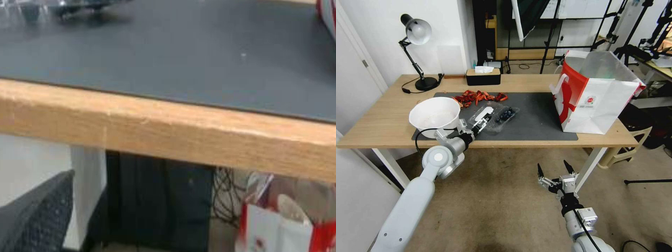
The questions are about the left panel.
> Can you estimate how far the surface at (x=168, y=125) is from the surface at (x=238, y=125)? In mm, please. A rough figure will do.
I'd say 52 mm.
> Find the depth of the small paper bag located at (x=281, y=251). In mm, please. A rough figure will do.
It's roughly 995 mm from the lens.
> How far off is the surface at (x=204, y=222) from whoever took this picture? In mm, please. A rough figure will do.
Roughly 1303 mm.
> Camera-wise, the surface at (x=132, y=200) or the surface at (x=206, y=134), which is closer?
I'd say the surface at (x=206, y=134).
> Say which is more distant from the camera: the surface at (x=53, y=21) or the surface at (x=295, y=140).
Probably the surface at (x=53, y=21).
